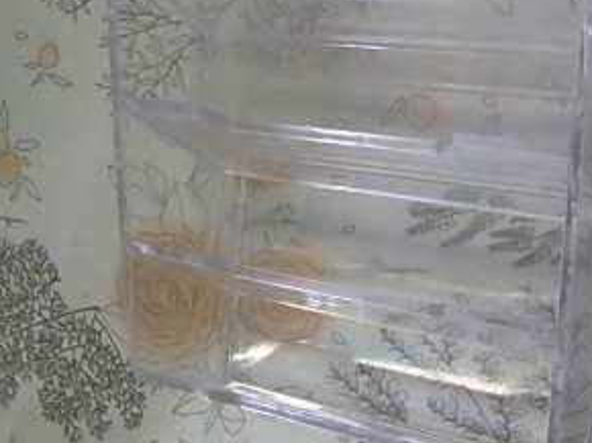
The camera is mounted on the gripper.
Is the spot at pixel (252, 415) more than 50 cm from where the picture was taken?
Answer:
no
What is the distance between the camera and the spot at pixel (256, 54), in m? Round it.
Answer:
0.23 m
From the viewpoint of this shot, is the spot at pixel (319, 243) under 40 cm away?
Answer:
yes
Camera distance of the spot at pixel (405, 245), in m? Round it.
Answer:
0.21 m
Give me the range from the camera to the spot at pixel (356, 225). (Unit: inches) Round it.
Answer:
8 in
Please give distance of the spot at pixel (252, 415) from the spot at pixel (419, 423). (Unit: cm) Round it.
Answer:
5 cm
